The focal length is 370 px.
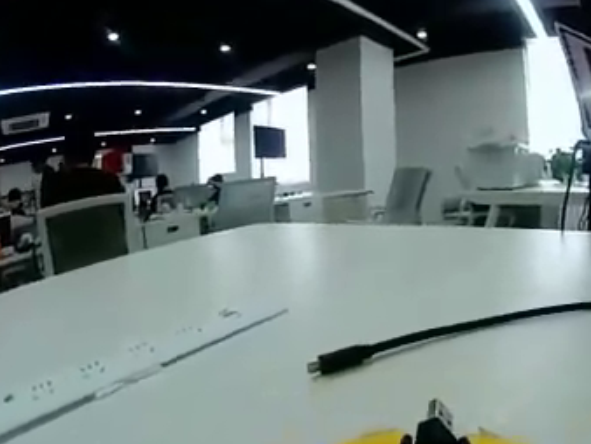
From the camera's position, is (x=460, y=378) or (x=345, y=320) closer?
(x=460, y=378)

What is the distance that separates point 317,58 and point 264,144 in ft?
4.344

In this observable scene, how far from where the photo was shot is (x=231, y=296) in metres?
0.359

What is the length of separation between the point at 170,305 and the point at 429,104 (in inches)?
188.63

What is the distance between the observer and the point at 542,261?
328 mm

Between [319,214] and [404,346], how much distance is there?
8.914 ft

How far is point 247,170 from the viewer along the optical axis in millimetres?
6080

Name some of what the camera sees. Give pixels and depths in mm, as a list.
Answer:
- white desk [191,436]: 145 mm

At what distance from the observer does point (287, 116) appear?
18.447 feet

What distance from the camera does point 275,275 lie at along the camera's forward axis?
0.420 metres

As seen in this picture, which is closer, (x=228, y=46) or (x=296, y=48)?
(x=228, y=46)

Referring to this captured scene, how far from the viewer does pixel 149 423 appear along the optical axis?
0.156m

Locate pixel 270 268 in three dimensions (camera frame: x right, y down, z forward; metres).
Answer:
(-0.033, 0.056, 0.461)

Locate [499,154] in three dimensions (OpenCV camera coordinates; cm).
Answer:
(109.2, -39.6, 178.4)

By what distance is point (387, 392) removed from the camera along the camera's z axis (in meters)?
0.159

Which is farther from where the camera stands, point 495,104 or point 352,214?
point 495,104

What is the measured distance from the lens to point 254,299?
0.337 meters

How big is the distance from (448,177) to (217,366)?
4637mm
